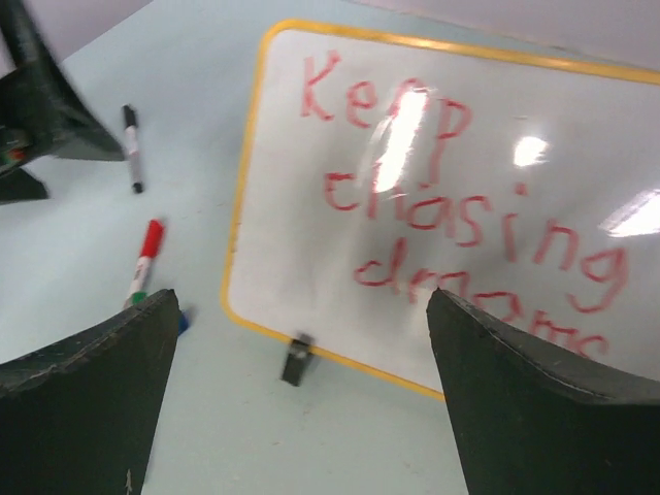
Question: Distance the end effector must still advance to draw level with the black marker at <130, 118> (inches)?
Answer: 14.1 in forward.

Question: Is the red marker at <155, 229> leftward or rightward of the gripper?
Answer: Should be left.

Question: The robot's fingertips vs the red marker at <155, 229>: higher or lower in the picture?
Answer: The robot's fingertips are lower in the picture.

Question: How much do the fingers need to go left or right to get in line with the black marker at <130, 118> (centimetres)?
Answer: 20.2 cm to the left or so.

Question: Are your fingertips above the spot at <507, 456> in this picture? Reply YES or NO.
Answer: YES.

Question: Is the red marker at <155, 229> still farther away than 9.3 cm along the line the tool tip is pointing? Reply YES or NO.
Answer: YES

